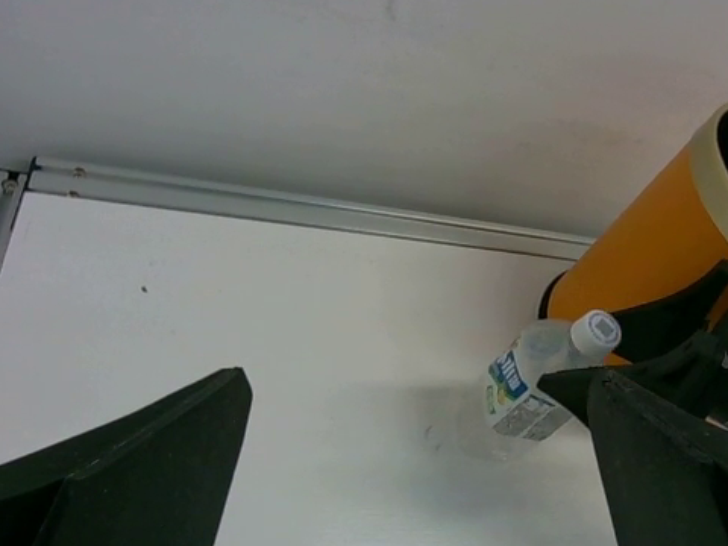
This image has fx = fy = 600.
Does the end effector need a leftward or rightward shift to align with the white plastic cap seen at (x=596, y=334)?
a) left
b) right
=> b
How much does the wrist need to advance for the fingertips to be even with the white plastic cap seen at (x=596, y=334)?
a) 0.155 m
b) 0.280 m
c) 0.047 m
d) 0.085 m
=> a
